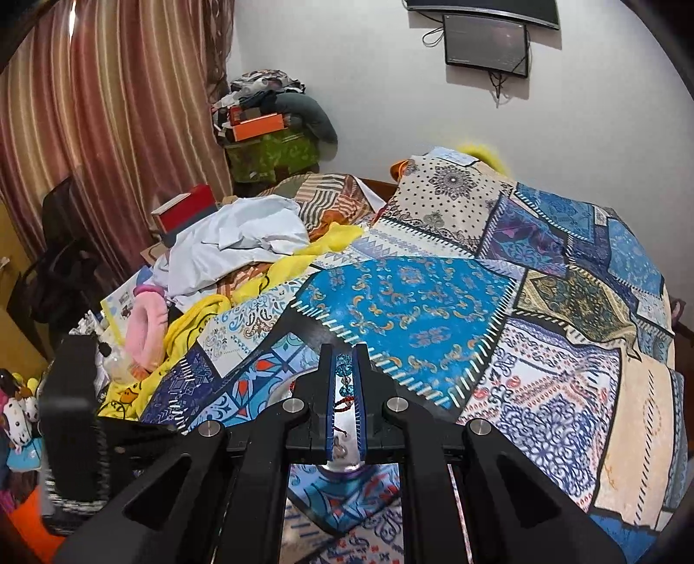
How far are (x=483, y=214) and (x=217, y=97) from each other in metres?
1.959

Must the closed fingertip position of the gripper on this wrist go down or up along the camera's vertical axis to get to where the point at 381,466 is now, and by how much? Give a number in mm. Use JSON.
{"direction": "down", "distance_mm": 107}

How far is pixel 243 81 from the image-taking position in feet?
3.940

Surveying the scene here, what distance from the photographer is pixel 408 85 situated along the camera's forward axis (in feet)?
3.488

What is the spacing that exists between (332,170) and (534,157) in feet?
4.170

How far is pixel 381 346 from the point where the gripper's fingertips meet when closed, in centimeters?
14.2

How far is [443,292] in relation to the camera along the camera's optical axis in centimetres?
31.8

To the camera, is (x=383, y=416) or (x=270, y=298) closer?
(x=383, y=416)

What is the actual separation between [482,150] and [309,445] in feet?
4.761

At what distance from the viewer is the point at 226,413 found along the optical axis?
22.9 cm

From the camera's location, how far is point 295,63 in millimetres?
1270

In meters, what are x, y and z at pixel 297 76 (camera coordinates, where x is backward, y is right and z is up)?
(-1.331, -0.266, 1.367)

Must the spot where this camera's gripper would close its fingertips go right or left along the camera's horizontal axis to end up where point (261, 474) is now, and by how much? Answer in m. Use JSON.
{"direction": "left", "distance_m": 0.019}

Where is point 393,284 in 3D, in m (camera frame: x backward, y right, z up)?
(-0.317, 0.066, 0.003)

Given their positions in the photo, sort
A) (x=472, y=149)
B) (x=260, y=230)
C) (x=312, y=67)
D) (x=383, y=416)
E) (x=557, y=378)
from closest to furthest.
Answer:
(x=383, y=416)
(x=557, y=378)
(x=260, y=230)
(x=472, y=149)
(x=312, y=67)

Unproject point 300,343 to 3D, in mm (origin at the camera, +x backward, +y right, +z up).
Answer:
(-269, -39, -57)

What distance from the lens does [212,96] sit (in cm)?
140.3

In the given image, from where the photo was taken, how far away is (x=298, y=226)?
81.3cm

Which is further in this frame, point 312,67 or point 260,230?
point 312,67

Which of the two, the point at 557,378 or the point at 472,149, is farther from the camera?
the point at 472,149

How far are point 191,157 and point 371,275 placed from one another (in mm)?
1642

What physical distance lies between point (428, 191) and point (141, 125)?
5.475 ft

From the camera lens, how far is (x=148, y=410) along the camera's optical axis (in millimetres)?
257

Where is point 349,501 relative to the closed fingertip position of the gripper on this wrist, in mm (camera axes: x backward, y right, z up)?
(-28, 7, -127)

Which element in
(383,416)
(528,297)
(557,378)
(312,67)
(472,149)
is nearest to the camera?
(383,416)

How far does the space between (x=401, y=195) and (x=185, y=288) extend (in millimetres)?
569

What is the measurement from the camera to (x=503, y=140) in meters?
0.977
